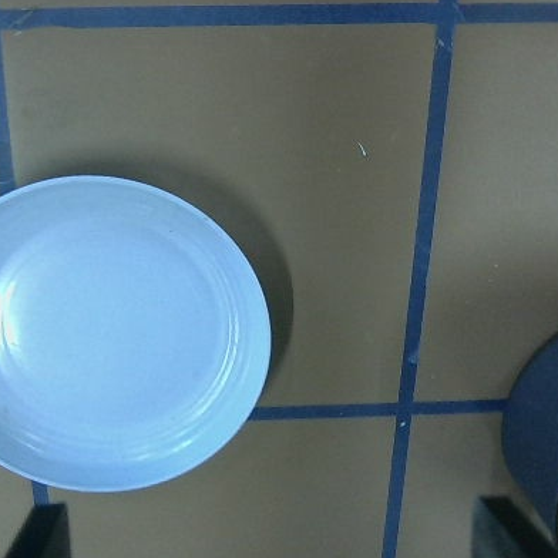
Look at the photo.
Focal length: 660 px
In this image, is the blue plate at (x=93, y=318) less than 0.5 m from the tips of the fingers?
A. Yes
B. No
A
